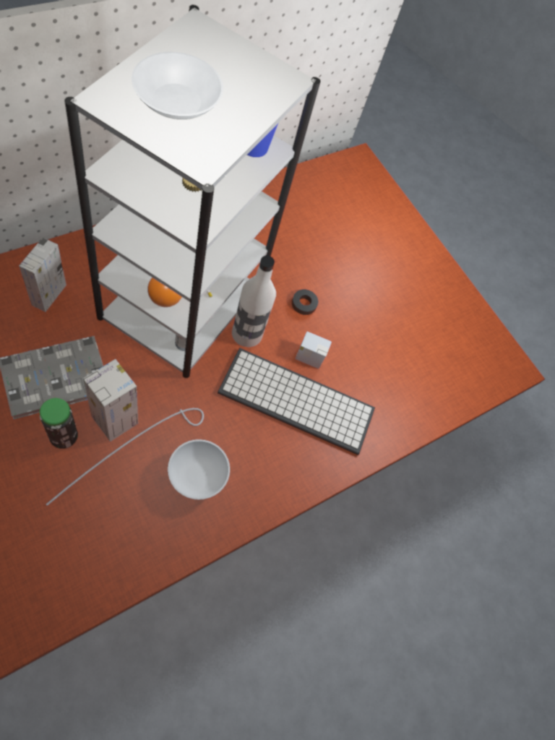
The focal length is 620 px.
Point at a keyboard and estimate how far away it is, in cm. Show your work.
Location: (297, 401)
Opposite edges: (228, 370), (366, 431)
Apparent span = sqrt((366 - 228)**2 + (431 - 370)**2) = 151 px
Real span ~ 35.5 cm
Depth = focal length * real span / apparent span = 620 * 35.5 / 151 = 145.8 cm
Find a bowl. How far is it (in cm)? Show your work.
Location: (199, 469)
Opposite edges: (168, 469), (229, 469)
Apparent span = 229 - 168 = 61 px
Real span ~ 12.9 cm
Depth = focal length * real span / apparent span = 620 * 12.9 / 61 = 131.1 cm
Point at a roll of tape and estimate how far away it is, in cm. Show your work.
Location: (302, 307)
Opposite edges: (292, 297), (317, 306)
Apparent span = sqrt((317 - 292)**2 + (306 - 297)**2) = 27 px
Real span ~ 6.6 cm
Depth = focal length * real span / apparent span = 620 * 6.6 / 27 = 151.6 cm
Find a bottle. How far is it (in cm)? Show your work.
Location: (254, 306)
Opposite edges: (240, 296), (272, 305)
Apparent span = sqrt((272 - 240)**2 + (305 - 296)**2) = 33 px
Real span ~ 7.3 cm
Depth = focal length * real span / apparent span = 620 * 7.3 / 33 = 137.2 cm
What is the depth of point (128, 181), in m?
1.067
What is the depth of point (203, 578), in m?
1.845
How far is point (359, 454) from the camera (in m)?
1.437
